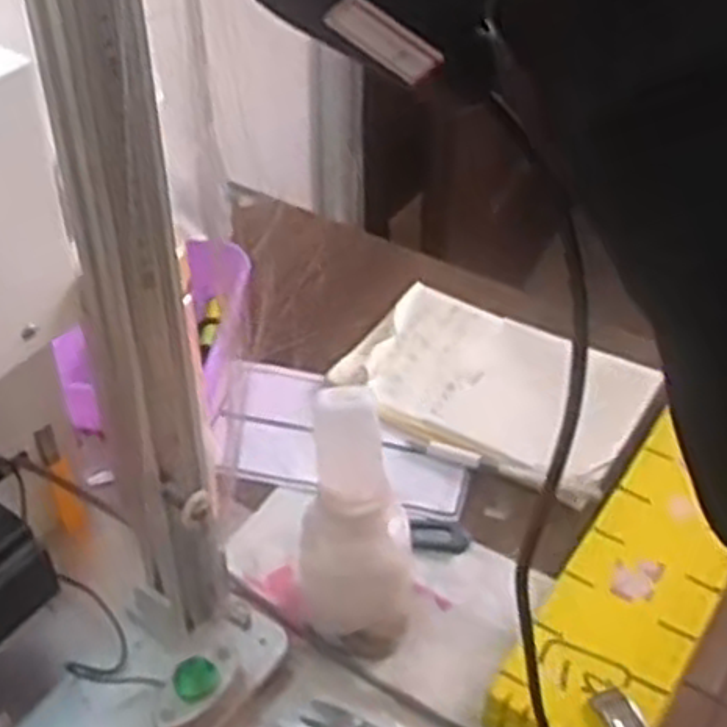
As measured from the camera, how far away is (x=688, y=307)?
0.290m

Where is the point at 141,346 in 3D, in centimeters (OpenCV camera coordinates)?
(-10.0, -0.8, 46.1)

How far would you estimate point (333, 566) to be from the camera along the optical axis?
57.0 cm

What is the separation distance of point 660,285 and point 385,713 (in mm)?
382

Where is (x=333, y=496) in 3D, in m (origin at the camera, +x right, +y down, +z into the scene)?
(-0.017, 0.069, 0.550)

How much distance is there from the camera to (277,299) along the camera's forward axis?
89.6 centimetres

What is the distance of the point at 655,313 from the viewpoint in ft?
0.964

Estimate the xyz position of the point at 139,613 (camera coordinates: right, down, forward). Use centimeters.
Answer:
(-13.3, 14.7, 61.4)

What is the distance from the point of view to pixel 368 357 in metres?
0.798

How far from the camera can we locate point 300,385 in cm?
79.0

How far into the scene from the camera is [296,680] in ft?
2.000

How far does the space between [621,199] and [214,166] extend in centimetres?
64.3

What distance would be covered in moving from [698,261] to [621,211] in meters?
0.024

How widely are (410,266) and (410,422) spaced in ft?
0.598

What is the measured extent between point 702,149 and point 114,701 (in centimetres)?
44.2

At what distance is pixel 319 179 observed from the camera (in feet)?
4.166

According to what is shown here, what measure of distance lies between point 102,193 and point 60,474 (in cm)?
26.7

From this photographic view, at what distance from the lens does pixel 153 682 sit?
577mm
